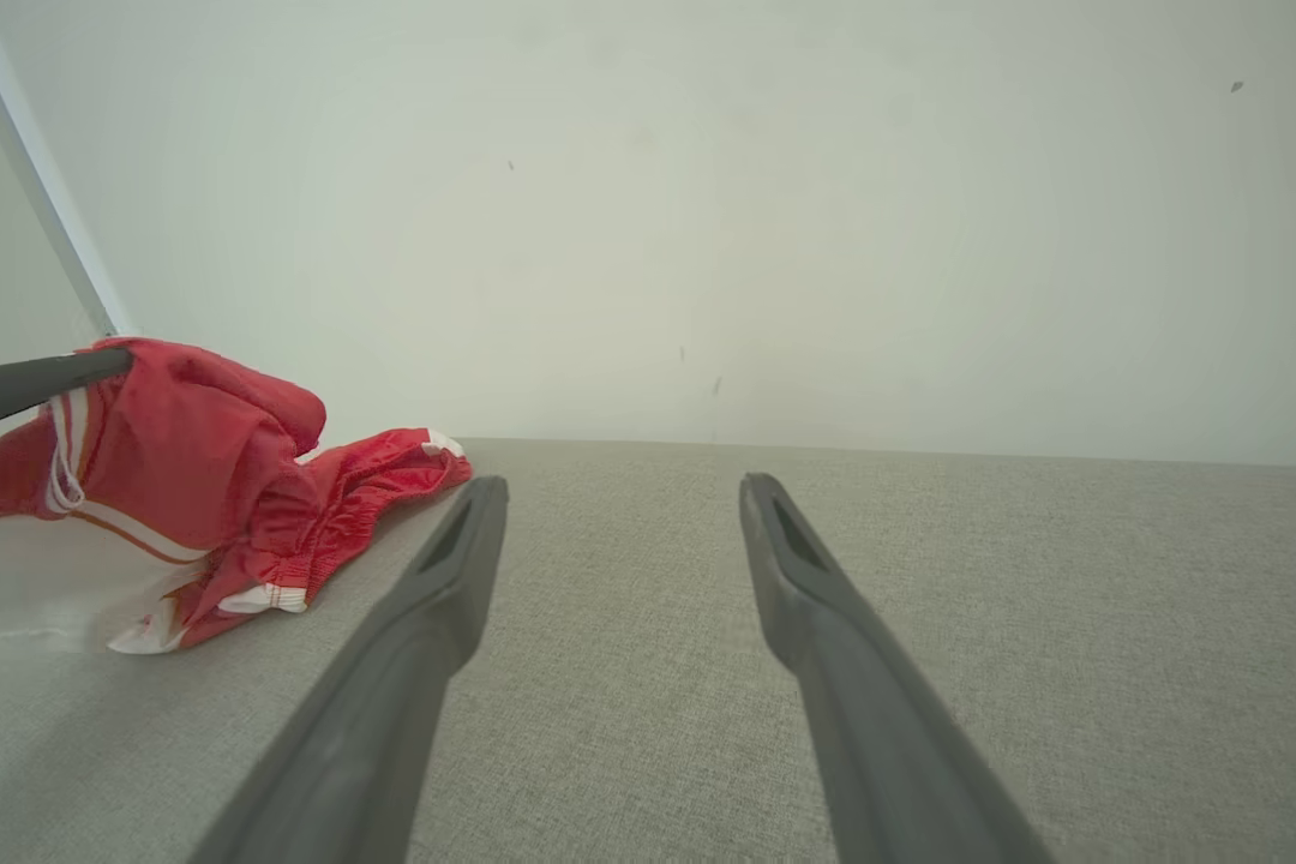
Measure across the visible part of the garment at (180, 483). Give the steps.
Actual span ≈ 14.3 cm
Edge pixels: (100, 382), (281, 610)
Span in pixels = √((281 - 100)² + (610 - 382)²) = 291 px
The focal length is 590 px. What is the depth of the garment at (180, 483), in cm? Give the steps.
Depth = focal length × actual span / span in pixels = 590 × 14.3 / 291 = 29.0 cm
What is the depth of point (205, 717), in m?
0.29
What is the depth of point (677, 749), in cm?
20.8
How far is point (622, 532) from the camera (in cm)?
34.3
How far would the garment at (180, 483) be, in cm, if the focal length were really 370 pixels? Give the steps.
Depth = focal length × actual span / span in pixels = 370 × 14.3 / 291 = 18.2 cm
